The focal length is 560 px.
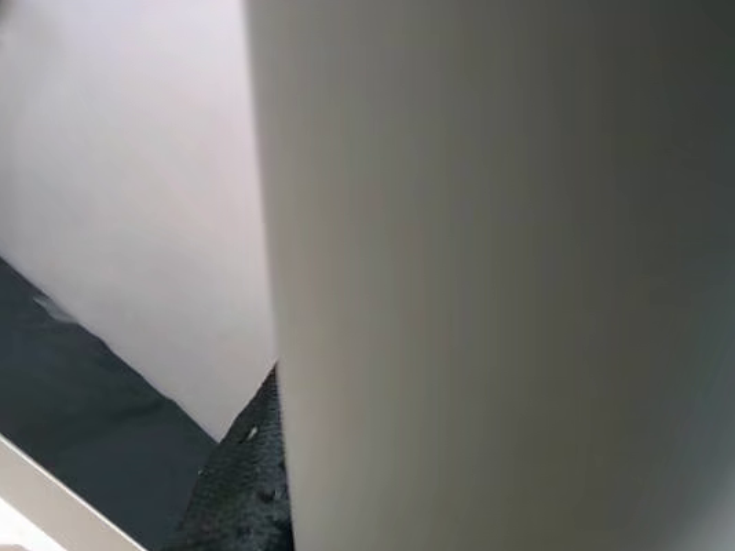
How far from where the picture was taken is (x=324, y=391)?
0.062 m

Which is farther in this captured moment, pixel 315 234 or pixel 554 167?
pixel 315 234

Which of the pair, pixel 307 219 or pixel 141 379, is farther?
pixel 141 379

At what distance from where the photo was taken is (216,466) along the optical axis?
0.070 m

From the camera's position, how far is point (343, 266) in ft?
0.207

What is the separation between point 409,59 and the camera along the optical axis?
0.061 metres

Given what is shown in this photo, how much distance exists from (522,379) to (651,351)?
0.013m

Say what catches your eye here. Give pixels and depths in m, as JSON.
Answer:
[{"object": "leg tube", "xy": [522, 291], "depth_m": 0.052}]

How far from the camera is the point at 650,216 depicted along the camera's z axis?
0.167 ft

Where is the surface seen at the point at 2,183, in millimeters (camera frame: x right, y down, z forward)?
(-478, -120, 758)

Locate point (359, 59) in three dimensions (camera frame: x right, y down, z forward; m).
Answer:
(-0.001, -0.029, 0.077)

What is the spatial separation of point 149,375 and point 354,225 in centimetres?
64.5

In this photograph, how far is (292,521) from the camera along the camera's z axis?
0.062 metres

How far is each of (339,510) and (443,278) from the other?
0.091ft

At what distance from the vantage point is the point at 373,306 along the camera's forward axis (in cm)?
5.9

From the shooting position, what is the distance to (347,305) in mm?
62

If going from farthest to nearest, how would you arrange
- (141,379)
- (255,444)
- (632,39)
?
1. (141,379)
2. (255,444)
3. (632,39)

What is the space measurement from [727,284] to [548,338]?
2.0cm
